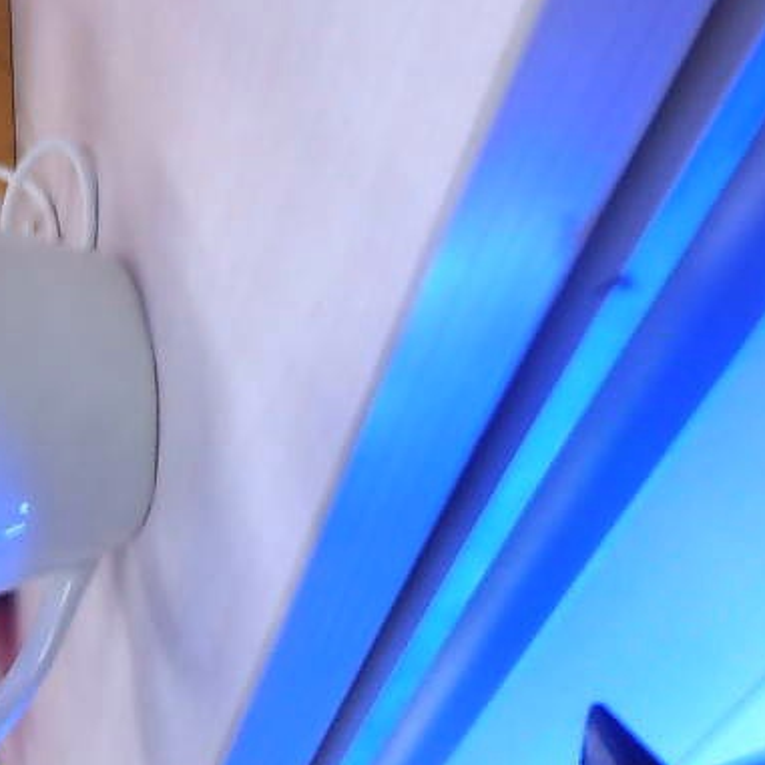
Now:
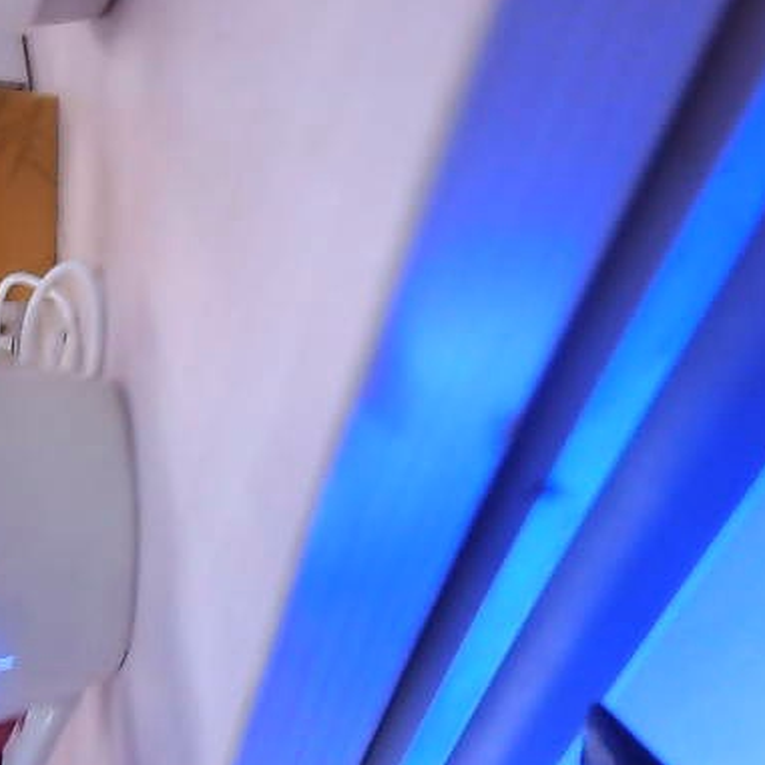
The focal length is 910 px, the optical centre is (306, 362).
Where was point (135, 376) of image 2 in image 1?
[145, 244]
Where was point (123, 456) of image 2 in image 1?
[137, 323]
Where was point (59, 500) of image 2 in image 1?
[81, 364]
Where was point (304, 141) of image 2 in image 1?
out of view
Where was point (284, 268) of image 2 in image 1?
[358, 85]
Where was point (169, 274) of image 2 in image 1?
[190, 129]
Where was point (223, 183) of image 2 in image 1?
[267, 19]
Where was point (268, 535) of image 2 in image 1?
[344, 348]
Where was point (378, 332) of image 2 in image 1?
[488, 119]
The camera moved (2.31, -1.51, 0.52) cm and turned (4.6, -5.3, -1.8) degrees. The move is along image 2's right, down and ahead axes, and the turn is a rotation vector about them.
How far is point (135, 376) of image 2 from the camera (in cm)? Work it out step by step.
Match in image 1: (145, 244)
Lens distortion: small
With the camera's turn undone = (145, 244) rotated by (-4.6, 5.3, 1.8) degrees = (234, 315)
Disparity in x = 234 - 135 = 99 px
Pixels from centre = 234 - 306 = -72 px
Depth = (focal length * move right - pixels from centre * move ahead) / disparity = (910 * 2.31 - (-72) * 0.52) / 99 = (2102.1 - (-37.44)) / 99 = 2139.54 / 99 = 21.6 cm
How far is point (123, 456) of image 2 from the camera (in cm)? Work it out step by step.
Match in image 1: (137, 323)
Lens distortion: small
With the camera's turn undone = (137, 323) rotated by (-4.6, 5.3, 1.8) degrees = (223, 392)
Disparity in x = 223 - 123 = 100 px
Pixels from centre = 223 - 306 = -83 px
Depth = (focal length * move right - pixels from centre * move ahead) / disparity = (910 * 2.31 - (-83) * 0.52) / 100 = (2102.1 - (-43.16)) / 100 = 2145.26 / 100 = 21.5 cm
